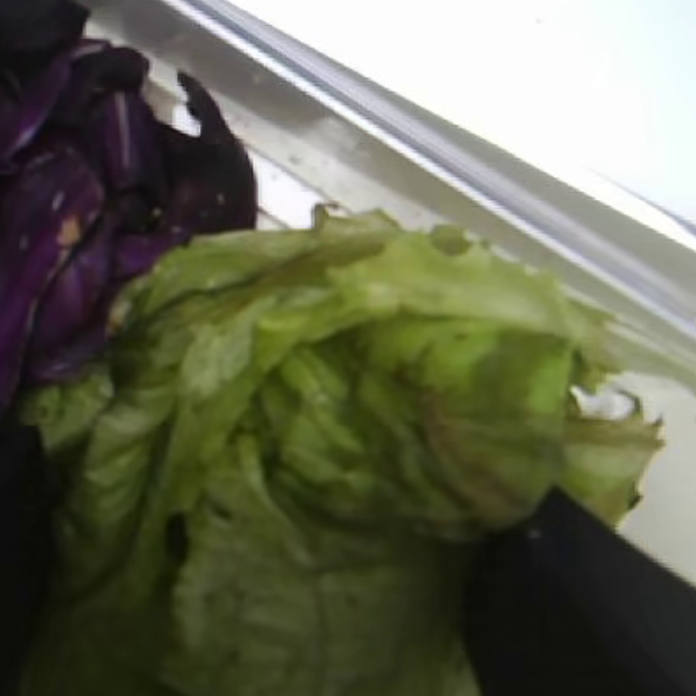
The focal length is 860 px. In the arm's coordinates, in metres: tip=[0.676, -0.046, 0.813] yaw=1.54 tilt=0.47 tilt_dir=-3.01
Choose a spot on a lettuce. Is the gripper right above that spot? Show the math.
Lettuce: pixel (333, 403)
Spot straight below the gripper: (248, 495)
Gap right in the picture ≈ 0.011 m
Gap up in the picture ≈ 0.015 m
Picture right, in the arm's axes = (cos(yaw), sin(yaw)) = (cos(1.54), sin(1.54)) = (0.031, 1.000)
Picture up, in the arm's axes = (-sin(yaw), cos(yaw)) = (-1.000, 0.031)
Move = gap right × picture right + gap up × picture up = 0.011 × (0.031, 1.000) + 0.015 × (-1.000, 0.031) = (-0.015, 0.011) m
New position = tip + move = (0.676, -0.046) + (-0.015, 0.011) = (0.661, -0.035) m
Distance to move = √((-0.015)² + 0.011²) = 0.019 m
Lined up (within 0.02 m)? 0.019 < 0.02, so yes
